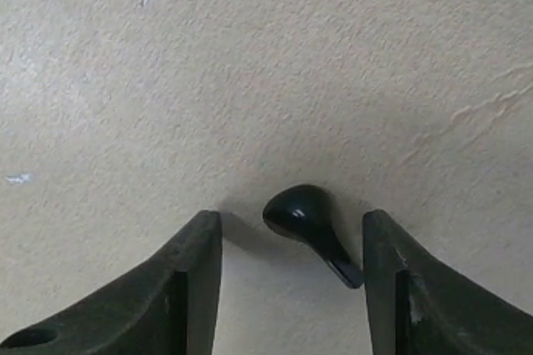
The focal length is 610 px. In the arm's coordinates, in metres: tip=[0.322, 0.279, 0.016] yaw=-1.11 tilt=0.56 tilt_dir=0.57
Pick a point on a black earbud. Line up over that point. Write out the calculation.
Black earbud: at (297, 212)
Spot straight below the gripper: (291, 222)
Gap right in the picture ≈ 0.002 m
Gap up in the picture ≈ 0.004 m
Picture right, in the arm's axes = (cos(yaw), sin(yaw)) = (cos(-1.11), sin(-1.11)) = (0.445, -0.896)
Picture up, in the arm's axes = (-sin(yaw), cos(yaw)) = (0.896, 0.445)
Move = gap right × picture right + gap up × picture up = 0.002 × (0.445, -0.896) + 0.004 × (0.896, 0.445) = (0.004, 0.000) m
New position = tip + move = (0.322, 0.279) + (0.004, 0.000) = (0.326, 0.279) m
Distance to move = √(0.004² + 0.000²) = 0.004 m
Lined up already (within 0.02 m)? 0.004 < 0.02, so yes
